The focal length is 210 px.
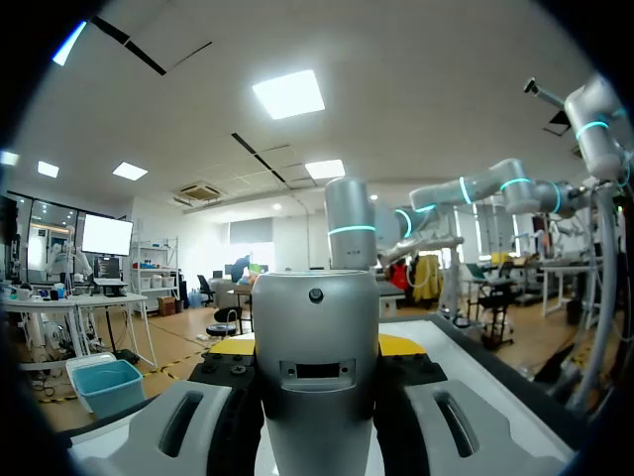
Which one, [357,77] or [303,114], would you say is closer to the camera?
[357,77]

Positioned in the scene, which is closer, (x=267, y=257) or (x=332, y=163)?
(x=332, y=163)

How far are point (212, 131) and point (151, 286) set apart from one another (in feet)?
11.230

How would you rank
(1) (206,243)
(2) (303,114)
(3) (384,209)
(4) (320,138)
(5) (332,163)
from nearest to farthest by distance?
(3) (384,209) < (2) (303,114) < (4) (320,138) < (5) (332,163) < (1) (206,243)

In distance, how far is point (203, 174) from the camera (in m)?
3.054

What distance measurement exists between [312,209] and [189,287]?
152.71 inches

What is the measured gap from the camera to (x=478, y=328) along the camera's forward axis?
1.573m

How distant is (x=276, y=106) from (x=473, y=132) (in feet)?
8.338

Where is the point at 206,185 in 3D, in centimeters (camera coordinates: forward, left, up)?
(357.6, 227.0, 116.6)

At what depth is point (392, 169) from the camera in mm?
3418

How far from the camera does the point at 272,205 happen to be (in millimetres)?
4877

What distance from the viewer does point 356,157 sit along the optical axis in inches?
120.38

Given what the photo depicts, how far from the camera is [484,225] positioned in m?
4.069

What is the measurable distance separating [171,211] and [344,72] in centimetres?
499.0

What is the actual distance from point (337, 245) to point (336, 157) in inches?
117.33

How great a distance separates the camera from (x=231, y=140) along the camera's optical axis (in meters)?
2.307

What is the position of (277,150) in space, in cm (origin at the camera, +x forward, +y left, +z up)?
(272.3, 62.4, 134.7)

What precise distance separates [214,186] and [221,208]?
108.3 cm

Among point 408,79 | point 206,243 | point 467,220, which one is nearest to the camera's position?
point 408,79

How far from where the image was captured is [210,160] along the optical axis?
266.9 centimetres

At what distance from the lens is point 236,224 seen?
221.56 inches

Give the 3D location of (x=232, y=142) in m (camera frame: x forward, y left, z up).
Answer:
(2.350, 1.179, 1.355)

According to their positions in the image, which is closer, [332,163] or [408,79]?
[408,79]
